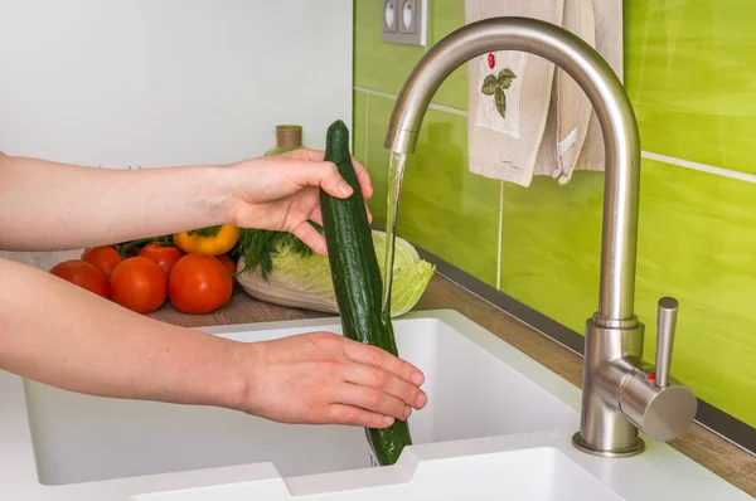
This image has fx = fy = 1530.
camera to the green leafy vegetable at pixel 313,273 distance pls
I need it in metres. 1.74 m
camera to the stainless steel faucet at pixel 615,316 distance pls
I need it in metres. 1.30 m
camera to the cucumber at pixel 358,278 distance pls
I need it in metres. 1.46 m
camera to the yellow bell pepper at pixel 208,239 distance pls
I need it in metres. 1.85 m
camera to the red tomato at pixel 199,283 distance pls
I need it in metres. 1.76 m
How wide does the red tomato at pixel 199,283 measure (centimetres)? 7 cm
